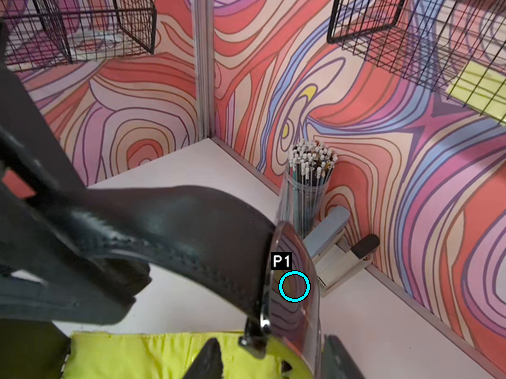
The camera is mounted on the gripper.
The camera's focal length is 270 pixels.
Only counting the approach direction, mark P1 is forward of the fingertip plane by 0.014 m.
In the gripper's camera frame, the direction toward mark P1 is up.
